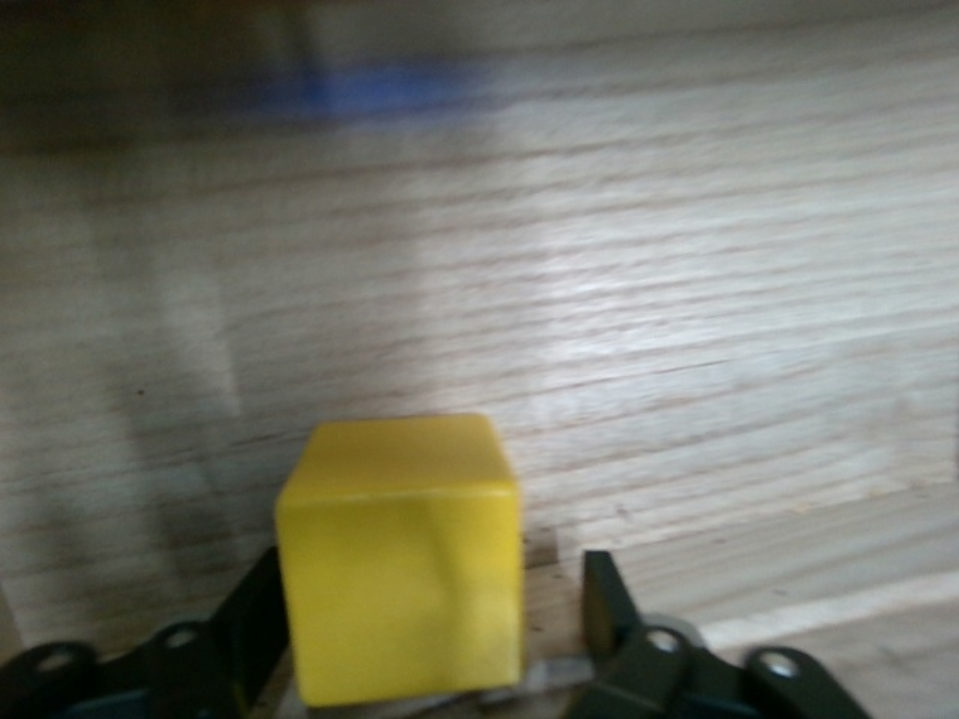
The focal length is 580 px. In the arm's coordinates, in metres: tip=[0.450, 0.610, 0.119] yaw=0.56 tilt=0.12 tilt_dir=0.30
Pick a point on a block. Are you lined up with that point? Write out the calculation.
Block: pixel (400, 556)
Where the gripper would land: (445, 572)
Gap right in the image: about -0.010 m
Gap up in the image: about 0.027 m
Image right, in the arm's axes = (cos(yaw), sin(yaw)) = (cos(0.56), sin(0.56)) = (0.847, 0.531)
Image up, in the arm's axes = (-sin(yaw), cos(yaw)) = (-0.531, 0.847)
Move = gap right * image right + gap up * image up = -0.010 * (0.847, 0.531) + 0.027 * (-0.531, 0.847) = (-0.023, 0.018) m
Goal = tip + move = (0.450, 0.610) + (-0.023, 0.018) = (0.427, 0.628) m
Distance to move = sqrt((-0.023)^2 + 0.018^2) = 0.029 m
Lined up (within 0.02 m)? 0.029 >= 0.02, so no
